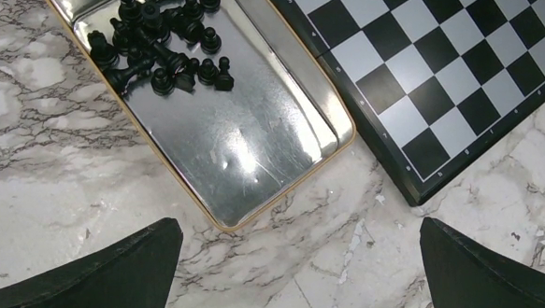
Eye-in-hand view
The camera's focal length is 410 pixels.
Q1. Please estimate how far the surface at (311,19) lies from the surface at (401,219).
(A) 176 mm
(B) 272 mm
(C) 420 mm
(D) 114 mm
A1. A

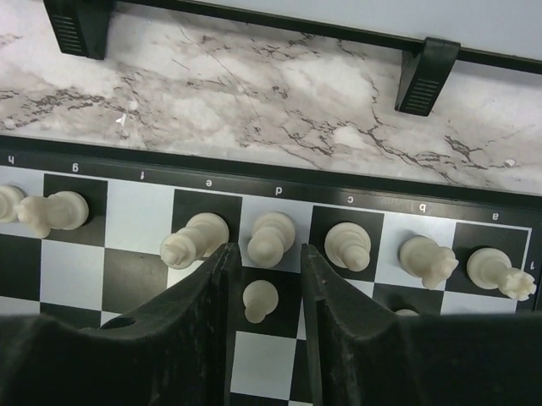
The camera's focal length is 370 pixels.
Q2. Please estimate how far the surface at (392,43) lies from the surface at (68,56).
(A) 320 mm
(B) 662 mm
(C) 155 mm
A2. C

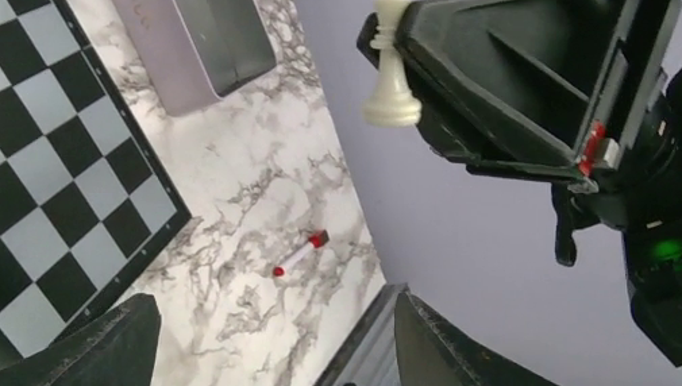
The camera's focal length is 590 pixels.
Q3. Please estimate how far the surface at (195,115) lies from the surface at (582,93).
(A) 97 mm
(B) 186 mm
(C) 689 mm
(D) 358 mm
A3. D

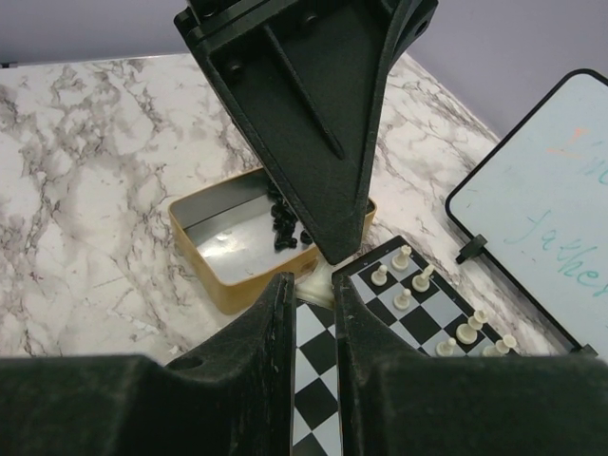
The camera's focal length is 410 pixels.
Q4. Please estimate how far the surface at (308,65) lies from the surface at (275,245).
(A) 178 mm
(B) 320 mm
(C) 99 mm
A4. B

